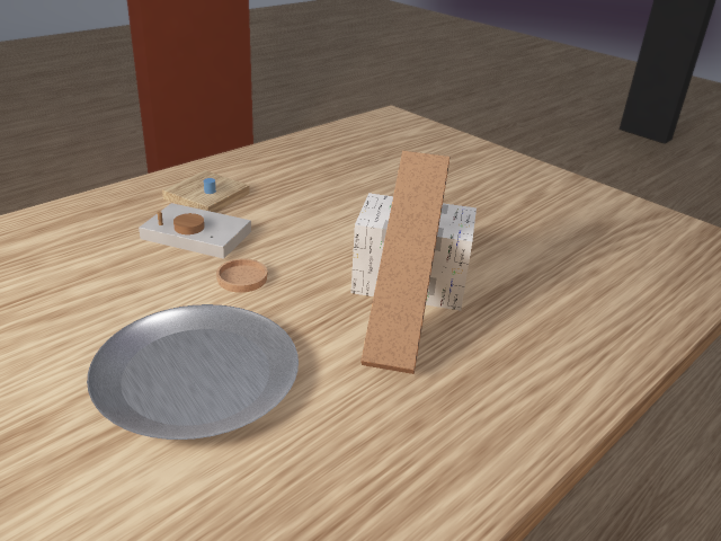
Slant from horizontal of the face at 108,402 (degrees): 23
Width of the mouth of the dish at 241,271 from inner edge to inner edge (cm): 5
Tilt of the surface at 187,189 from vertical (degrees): 90
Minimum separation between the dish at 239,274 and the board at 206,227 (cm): 2
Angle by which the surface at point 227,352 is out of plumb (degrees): 90
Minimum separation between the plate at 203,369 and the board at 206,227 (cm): 10
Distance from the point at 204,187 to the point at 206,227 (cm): 9
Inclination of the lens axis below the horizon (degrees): 32
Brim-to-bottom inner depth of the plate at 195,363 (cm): 1
